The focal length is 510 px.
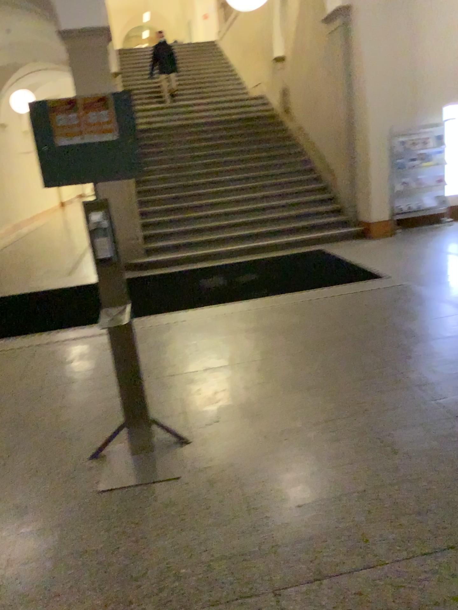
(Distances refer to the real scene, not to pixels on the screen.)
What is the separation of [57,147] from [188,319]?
247 cm

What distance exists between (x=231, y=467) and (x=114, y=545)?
658 mm

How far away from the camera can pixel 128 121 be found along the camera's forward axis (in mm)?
2471

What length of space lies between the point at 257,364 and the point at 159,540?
170cm

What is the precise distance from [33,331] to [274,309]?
2.31 meters

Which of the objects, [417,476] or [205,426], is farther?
[205,426]

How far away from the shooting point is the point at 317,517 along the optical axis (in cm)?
206

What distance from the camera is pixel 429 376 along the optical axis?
312cm

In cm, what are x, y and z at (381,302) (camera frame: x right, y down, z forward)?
(139, 4, 457)

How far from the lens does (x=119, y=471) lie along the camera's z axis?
98.6 inches

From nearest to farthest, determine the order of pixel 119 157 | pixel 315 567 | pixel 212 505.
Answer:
1. pixel 315 567
2. pixel 212 505
3. pixel 119 157

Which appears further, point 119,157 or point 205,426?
point 205,426

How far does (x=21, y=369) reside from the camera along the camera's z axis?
3980mm

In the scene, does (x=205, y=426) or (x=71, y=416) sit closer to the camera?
(x=205, y=426)

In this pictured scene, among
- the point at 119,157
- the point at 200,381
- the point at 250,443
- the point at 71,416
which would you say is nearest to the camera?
the point at 119,157

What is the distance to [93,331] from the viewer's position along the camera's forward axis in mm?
4688

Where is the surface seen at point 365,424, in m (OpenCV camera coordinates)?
(0.73, 0.67, 2.68)

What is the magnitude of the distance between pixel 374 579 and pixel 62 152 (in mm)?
2242

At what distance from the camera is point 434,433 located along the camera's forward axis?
8.28ft

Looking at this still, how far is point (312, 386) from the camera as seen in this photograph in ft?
10.4

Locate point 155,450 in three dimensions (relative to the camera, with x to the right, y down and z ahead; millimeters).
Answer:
(-381, 796, 2643)

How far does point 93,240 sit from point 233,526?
1395 millimetres

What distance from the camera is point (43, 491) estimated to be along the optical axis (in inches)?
96.2
